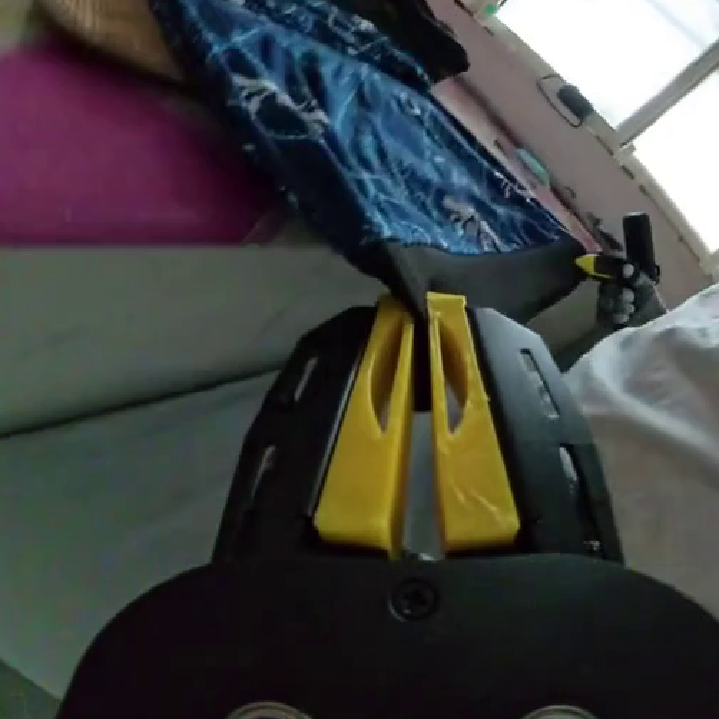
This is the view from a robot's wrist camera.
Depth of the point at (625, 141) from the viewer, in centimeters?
approx. 117.0 cm
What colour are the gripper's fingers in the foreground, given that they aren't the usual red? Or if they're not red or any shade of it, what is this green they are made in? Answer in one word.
Yellow
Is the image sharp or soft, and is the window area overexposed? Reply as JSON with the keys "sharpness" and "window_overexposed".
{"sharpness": "soft", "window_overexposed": true}
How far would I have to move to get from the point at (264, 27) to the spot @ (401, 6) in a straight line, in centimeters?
approx. 58.3 cm
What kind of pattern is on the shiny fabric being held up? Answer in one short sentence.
It has pale, irregular branching lines across it.
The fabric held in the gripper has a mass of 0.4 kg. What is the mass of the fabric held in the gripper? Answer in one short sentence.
The fabric has a mass of 0.4 kg.
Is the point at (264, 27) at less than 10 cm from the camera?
no
